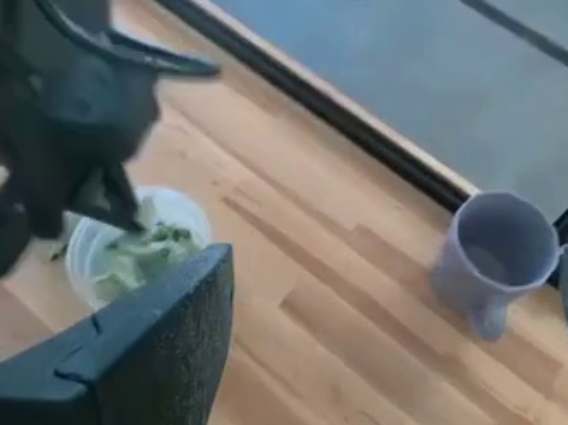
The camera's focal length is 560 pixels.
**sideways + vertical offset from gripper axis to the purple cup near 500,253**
right: 11.9 cm / down: 19.0 cm

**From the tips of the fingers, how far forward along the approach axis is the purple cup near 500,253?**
34.7 cm

